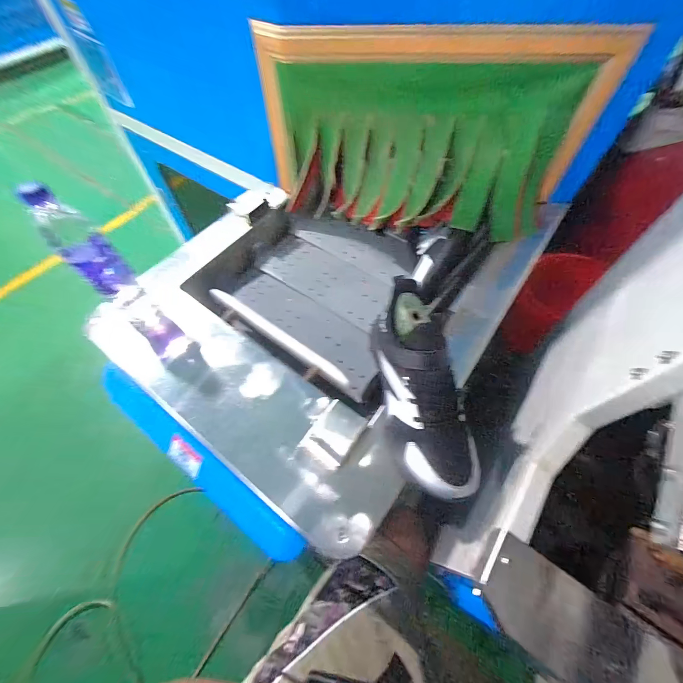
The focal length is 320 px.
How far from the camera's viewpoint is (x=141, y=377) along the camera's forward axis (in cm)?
59.2

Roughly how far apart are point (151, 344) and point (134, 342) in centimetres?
3.1

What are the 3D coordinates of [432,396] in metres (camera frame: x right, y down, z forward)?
(0.114, 0.070, 0.401)

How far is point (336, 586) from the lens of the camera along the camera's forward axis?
494 millimetres

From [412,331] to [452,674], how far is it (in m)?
0.485

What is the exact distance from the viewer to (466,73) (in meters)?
0.508

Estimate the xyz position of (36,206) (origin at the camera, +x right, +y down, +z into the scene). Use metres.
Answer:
(-0.385, -0.170, 0.396)

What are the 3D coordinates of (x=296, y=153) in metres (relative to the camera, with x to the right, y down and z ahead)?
(-0.095, -0.387, 0.651)

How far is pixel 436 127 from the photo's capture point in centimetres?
56.5

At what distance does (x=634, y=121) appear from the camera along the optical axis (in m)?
0.952

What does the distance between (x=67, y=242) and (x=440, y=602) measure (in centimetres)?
75.4

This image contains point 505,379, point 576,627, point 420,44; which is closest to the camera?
point 576,627

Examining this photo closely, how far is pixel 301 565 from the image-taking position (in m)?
1.028

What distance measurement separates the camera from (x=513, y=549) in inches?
18.66

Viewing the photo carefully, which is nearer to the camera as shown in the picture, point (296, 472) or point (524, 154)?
point (296, 472)

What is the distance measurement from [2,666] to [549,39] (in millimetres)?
2005

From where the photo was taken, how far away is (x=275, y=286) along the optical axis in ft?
2.205

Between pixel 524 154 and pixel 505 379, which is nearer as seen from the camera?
pixel 524 154

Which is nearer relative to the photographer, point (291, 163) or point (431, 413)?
point (431, 413)

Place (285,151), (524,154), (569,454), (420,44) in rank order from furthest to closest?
1. (285,151)
2. (524,154)
3. (420,44)
4. (569,454)

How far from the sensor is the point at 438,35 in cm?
49.3

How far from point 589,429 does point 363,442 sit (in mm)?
266

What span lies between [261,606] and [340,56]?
1.376 metres
